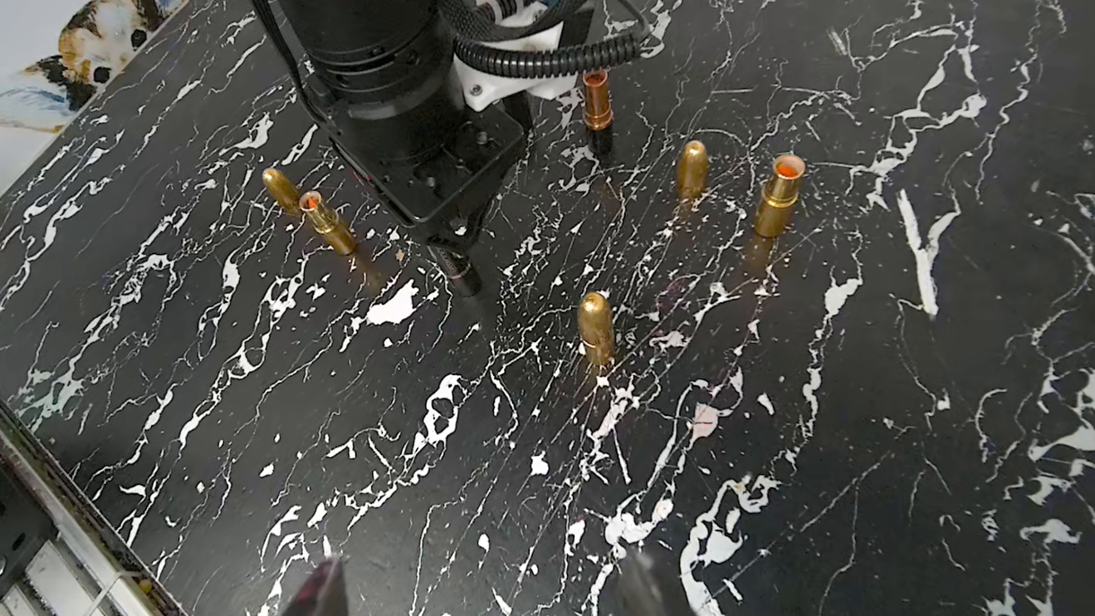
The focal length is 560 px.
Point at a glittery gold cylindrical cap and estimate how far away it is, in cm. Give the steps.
Location: (326, 222)
Opposite edges: (303, 195), (352, 251)
Apparent span = sqrt((352 - 303)^2 + (251 - 195)^2) = 74 px
Real span ≈ 5.6 cm
Depth = focal length * real span / apparent span = 560 * 5.6 / 74 = 42.4 cm
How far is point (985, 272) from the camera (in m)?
0.32
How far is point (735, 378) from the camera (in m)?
0.33
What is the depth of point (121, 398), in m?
0.43
